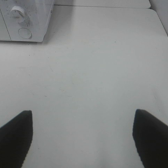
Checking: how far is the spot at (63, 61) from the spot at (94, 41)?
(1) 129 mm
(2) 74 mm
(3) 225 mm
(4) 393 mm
1
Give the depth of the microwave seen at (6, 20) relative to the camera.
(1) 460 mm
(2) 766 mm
1
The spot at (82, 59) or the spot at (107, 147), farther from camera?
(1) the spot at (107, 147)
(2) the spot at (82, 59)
2
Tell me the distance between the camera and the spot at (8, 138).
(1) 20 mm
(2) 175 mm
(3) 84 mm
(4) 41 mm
3
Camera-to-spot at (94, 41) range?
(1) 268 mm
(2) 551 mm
2
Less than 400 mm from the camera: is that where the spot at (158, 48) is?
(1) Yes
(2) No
2
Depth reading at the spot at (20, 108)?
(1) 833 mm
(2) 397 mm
2
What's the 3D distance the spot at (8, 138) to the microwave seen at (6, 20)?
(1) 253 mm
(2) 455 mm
2
